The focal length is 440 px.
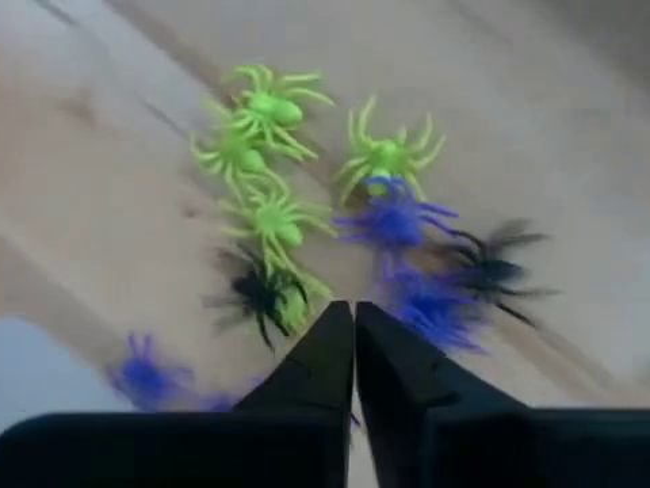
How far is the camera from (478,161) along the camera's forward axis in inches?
4.73

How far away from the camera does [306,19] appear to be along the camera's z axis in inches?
4.66

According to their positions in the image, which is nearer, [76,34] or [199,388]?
[76,34]

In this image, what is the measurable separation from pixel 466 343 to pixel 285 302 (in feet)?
0.184

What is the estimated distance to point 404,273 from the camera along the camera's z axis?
0.426 ft

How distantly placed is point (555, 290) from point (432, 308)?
0.034 meters

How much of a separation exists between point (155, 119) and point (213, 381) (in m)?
0.087

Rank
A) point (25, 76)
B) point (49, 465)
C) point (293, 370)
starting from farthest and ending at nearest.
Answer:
1. point (25, 76)
2. point (293, 370)
3. point (49, 465)

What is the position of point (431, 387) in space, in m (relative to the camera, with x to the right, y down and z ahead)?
(0.016, 0.021, 0.064)

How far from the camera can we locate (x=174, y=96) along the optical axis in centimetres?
12.9

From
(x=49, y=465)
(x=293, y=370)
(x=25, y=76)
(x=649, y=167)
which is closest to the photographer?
(x=49, y=465)

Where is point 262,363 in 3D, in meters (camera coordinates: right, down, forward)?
(-0.021, 0.040, 0.145)

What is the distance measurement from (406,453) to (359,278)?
0.070 m

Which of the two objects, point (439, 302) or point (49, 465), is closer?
point (49, 465)

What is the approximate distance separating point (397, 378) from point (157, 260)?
10.0 centimetres

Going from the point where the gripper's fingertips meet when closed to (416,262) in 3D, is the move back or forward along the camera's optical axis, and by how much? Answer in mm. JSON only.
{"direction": "forward", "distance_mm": 19}

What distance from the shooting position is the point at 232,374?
0.148 m

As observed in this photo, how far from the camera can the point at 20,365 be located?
160mm

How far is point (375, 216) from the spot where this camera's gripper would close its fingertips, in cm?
3.3

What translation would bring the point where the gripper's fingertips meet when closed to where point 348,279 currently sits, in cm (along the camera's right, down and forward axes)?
(-0.1, -0.8, 2.4)

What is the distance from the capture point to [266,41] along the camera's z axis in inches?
4.78

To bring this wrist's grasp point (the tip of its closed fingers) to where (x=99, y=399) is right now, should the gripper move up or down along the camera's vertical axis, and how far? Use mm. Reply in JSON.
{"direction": "down", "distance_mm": 38}

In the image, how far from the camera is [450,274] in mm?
127

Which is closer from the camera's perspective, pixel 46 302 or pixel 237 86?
pixel 237 86

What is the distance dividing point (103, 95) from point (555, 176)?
13.3 cm

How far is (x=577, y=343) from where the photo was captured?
127 millimetres

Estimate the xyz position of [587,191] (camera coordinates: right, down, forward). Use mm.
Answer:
(70, -14, 118)
